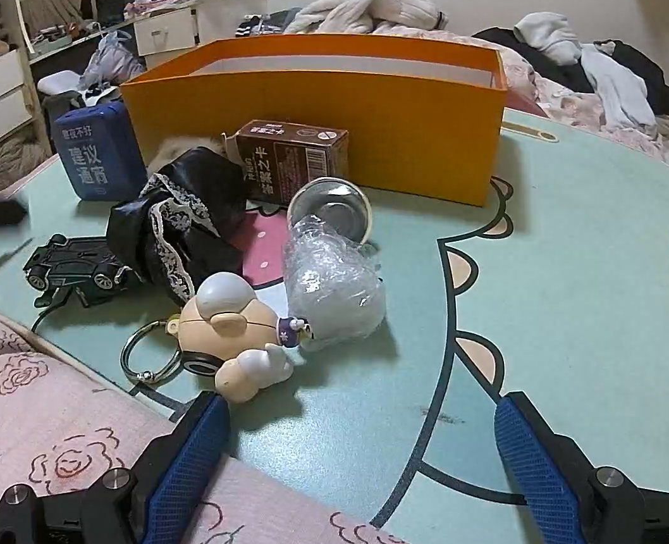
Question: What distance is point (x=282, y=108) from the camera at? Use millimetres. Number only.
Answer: 195

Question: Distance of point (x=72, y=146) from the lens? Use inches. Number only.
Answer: 8.2

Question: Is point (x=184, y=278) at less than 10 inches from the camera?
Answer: Yes

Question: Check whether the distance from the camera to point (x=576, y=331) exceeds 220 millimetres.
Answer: No

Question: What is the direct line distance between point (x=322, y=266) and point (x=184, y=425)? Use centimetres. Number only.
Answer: 6.7

